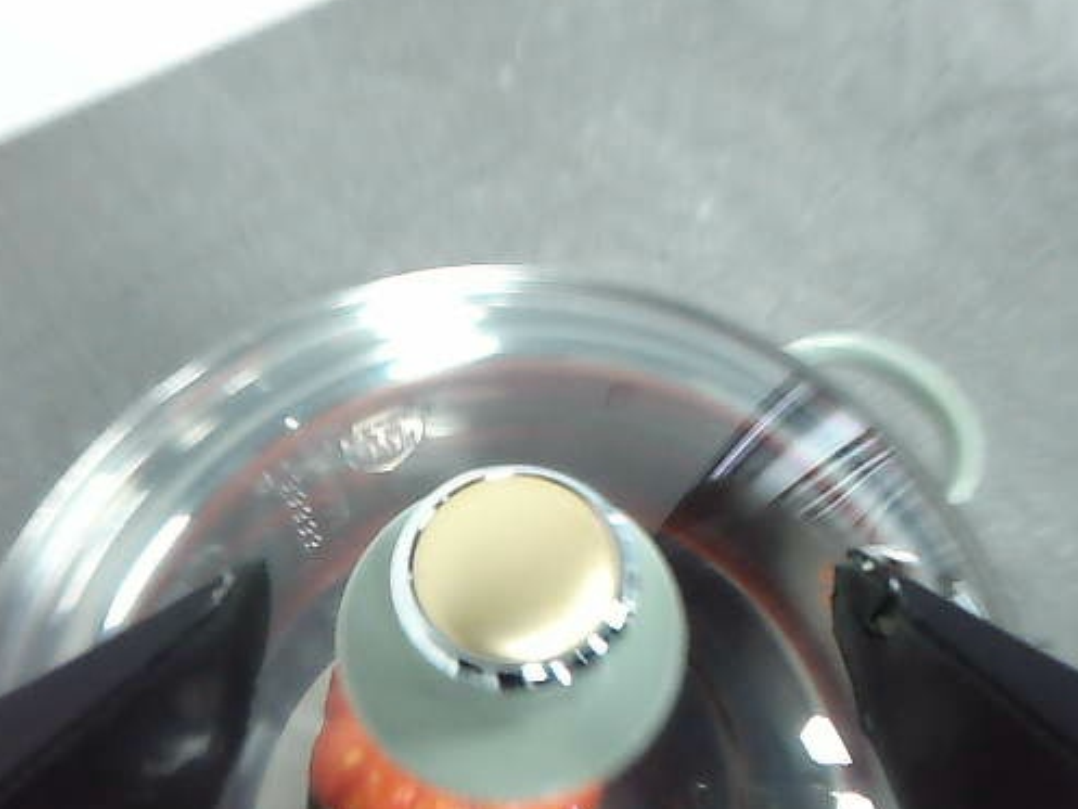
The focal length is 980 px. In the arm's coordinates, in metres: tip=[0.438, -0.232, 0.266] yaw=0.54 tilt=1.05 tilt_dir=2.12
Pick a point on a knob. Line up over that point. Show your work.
Knob: at (512, 645)
Going straight down, the gripper lands at: (563, 781)
Error right in the image ≈ -0.009 m
Error up in the image ≈ 0.017 m
Image right, in the arm's axes = (cos(yaw), sin(yaw)) = (cos(0.54), sin(0.54)) = (0.858, 0.514)
Image up, in the arm's axes = (-sin(yaw), cos(yaw)) = (-0.514, 0.858)
Move = error right · image right + error up · image up = -0.009 · (0.858, 0.514) + 0.017 · (-0.514, 0.858) = (-0.016, 0.010) m
Target = tip + move = (0.438, -0.232) + (-0.016, 0.010) = (0.422, -0.222) m
Length of the move = √((-0.016)² + 0.010²) = 0.019 m
Lined up before moving (within 0.02 m)? 0.019 < 0.02, so yes
